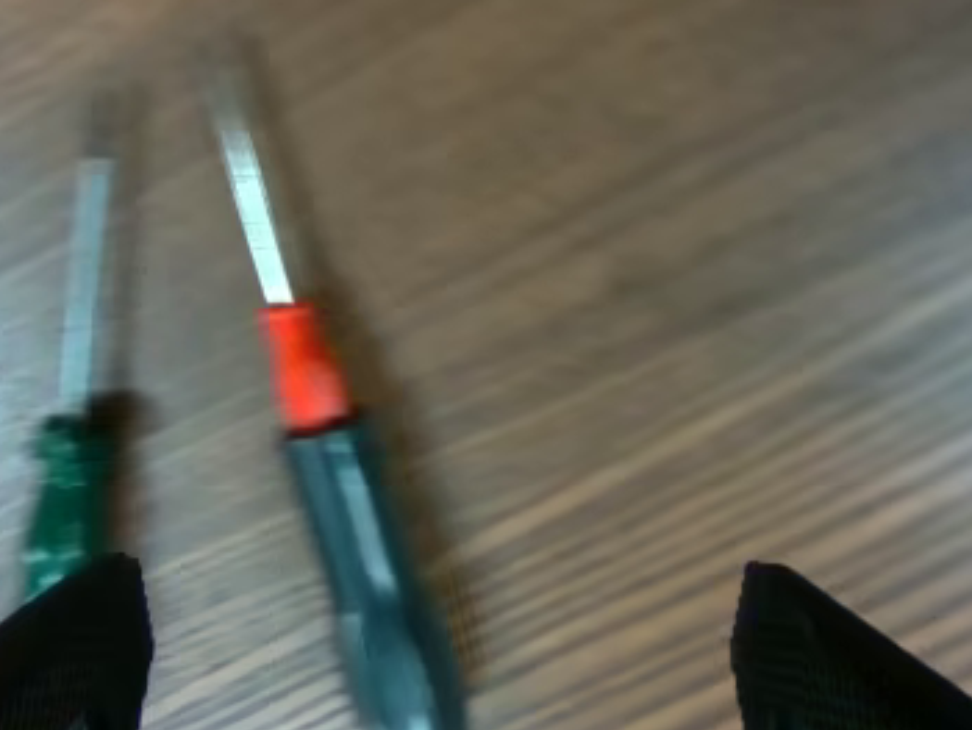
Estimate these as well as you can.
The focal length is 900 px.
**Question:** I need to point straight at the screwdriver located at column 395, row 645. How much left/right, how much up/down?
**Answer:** You'd go 0.8 cm left and 6.1 cm down.

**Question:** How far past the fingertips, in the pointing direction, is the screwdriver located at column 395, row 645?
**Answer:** 5.1 cm more.

